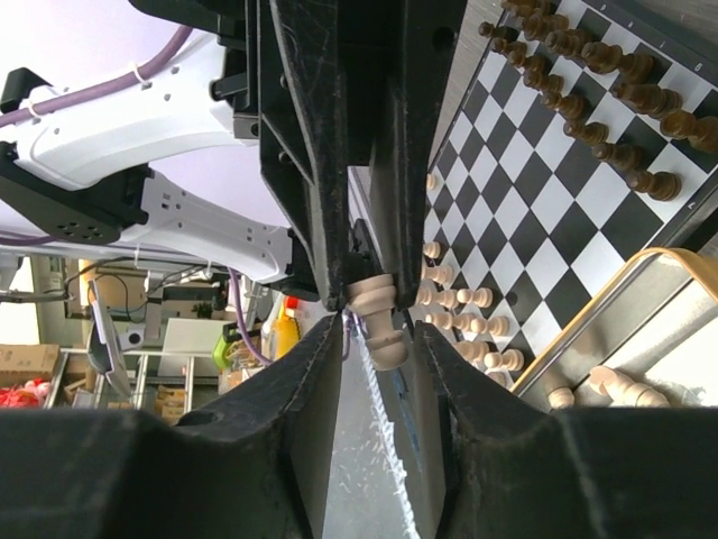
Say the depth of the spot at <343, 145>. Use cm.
14.2 cm.

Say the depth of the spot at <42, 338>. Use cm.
441.4 cm.

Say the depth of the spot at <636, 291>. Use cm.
24.3 cm.

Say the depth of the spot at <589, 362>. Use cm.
29.3 cm.

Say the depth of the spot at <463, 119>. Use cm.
46.7 cm.

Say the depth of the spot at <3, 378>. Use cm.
410.1 cm.

